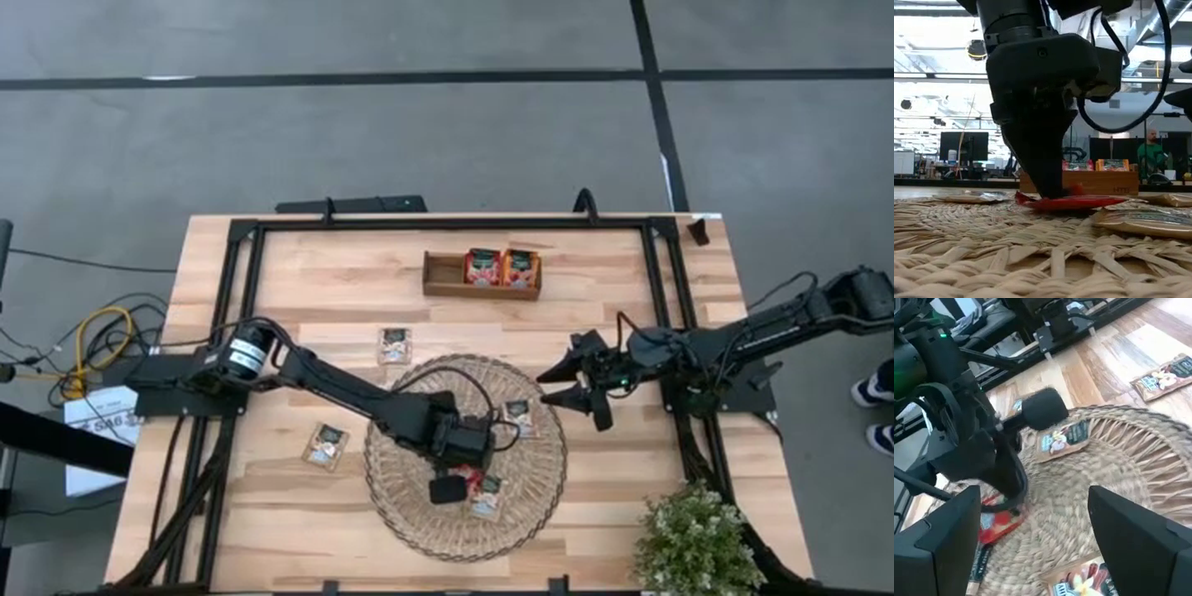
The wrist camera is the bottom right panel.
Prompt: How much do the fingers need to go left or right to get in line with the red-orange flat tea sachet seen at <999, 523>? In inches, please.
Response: 0.9 to the left

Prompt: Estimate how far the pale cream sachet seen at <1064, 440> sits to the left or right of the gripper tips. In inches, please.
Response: 2.5 to the right

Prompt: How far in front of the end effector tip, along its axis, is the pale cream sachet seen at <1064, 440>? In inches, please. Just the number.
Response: 9.7

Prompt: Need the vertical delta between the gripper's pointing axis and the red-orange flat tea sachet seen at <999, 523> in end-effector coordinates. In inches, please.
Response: 5.2 down

